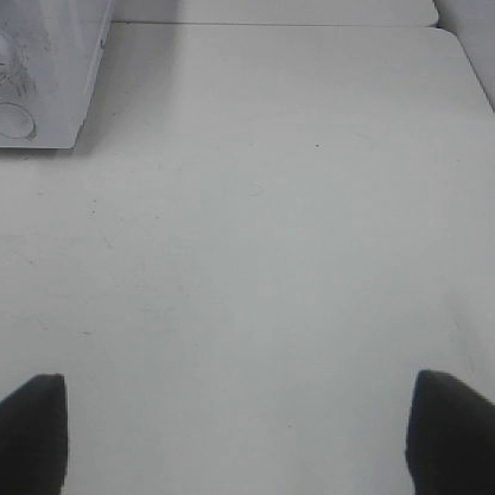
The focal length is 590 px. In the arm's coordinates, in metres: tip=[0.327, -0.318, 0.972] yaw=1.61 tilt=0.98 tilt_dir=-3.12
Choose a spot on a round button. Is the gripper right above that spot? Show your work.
Round button: pixel (10, 119)
Where the gripper would land: below the image
Gap right in the image ≈ -0.175 m
Gap up in the image ≈ 0.337 m
Image right, in the arm's axes = (cos(yaw), sin(yaw)) = (cos(1.61), sin(1.61)) = (-0.039, 0.999)
Image up, in the arm's axes = (-sin(yaw), cos(yaw)) = (-0.999, -0.039)
Move = gap right · image right + gap up · image up = -0.175 · (-0.039, 0.999) + 0.337 · (-0.999, -0.039) = (-0.330, -0.188) m
Target = tip + move = (0.327, -0.318) + (-0.330, -0.188) = (-0.003, -0.506) m
Distance to move = √((-0.330)² + (-0.188)²) = 0.380 m
Lined up (within 0.02 m)? 0.380 ≥ 0.02, so no
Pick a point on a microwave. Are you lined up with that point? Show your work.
Microwave: pixel (5, 70)
Where the gripper would land: below the image
Gap right in the image ≈ -0.161 m
Gap up in the image ≈ 0.327 m
Image right, in the arm's axes = (cos(yaw), sin(yaw)) = (cos(1.61), sin(1.61)) = (-0.039, 0.999)
Image up, in the arm's axes = (-sin(yaw), cos(yaw)) = (-0.999, -0.039)
Move = gap right · image right + gap up · image up = -0.161 · (-0.039, 0.999) + 0.327 · (-0.999, -0.039) = (-0.320, -0.174) m
Target = tip + move = (0.327, -0.318) + (-0.320, -0.174) = (0.007, -0.492) m
Distance to move = √((-0.320)² + (-0.174)²) = 0.364 m
Lined up (within 0.02 m)? 0.364 ≥ 0.02, so no
